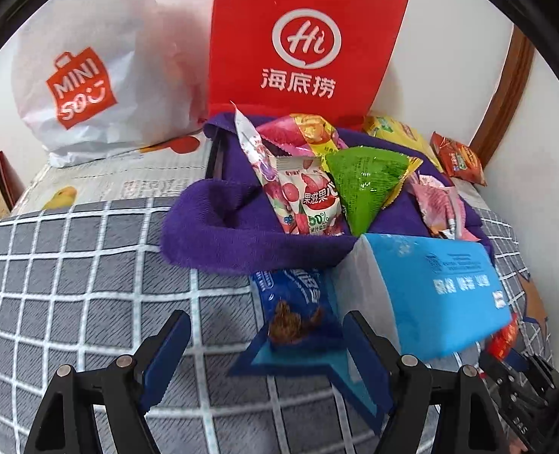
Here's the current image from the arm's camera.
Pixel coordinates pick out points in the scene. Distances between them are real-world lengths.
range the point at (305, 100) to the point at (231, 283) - 25.1 cm.
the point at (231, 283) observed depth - 15.5 cm.
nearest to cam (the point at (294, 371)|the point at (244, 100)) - The point at (294, 371).
